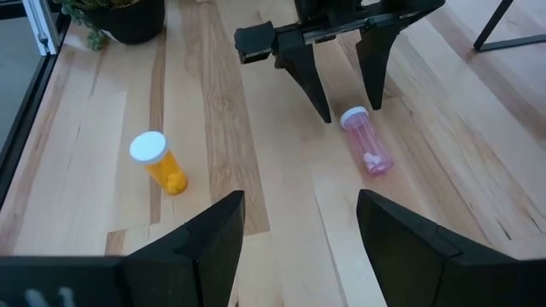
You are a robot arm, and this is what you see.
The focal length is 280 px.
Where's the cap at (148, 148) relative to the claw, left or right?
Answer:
The lateral correction needed for the cap at (148, 148) is to the left.
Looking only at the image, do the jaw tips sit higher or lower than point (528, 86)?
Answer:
In the image, the jaw tips appear lower than point (528, 86).
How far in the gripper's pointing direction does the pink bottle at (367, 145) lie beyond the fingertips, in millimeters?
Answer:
The gripper's remaining advance to be level with the pink bottle at (367, 145) is 155mm.
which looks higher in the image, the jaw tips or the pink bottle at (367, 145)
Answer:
The pink bottle at (367, 145) is higher in the image.
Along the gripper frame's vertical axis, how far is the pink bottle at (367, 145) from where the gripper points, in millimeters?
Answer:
In the gripper's frame, the vertical correction needed to align with the pink bottle at (367, 145) is 29mm down.
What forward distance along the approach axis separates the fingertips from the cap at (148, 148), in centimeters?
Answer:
The forward offset of the cap at (148, 148) from the gripper's fingertips along the tool axis is 9.2cm.
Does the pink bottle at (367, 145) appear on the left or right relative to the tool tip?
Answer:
To center on the pink bottle at (367, 145), the arm must translate right.
